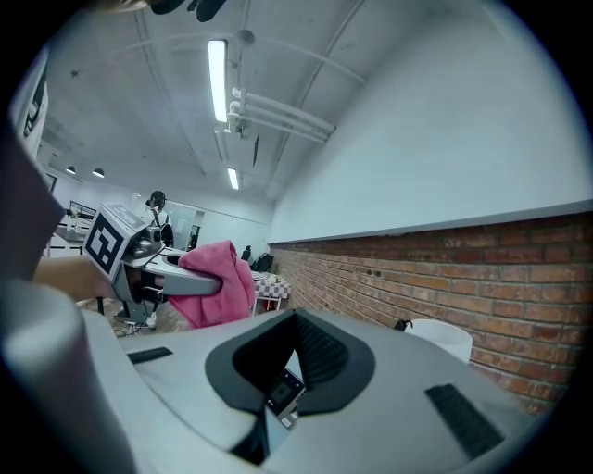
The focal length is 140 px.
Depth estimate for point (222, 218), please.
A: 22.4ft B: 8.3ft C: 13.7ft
C
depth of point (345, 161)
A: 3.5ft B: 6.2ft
A
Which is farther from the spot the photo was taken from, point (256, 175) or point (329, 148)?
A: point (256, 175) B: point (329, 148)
A
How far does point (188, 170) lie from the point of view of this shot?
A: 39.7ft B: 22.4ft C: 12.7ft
C
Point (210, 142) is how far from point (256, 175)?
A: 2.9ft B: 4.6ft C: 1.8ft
B
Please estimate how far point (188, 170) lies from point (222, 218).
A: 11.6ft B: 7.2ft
B
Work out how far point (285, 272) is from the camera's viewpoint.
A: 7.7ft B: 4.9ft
A
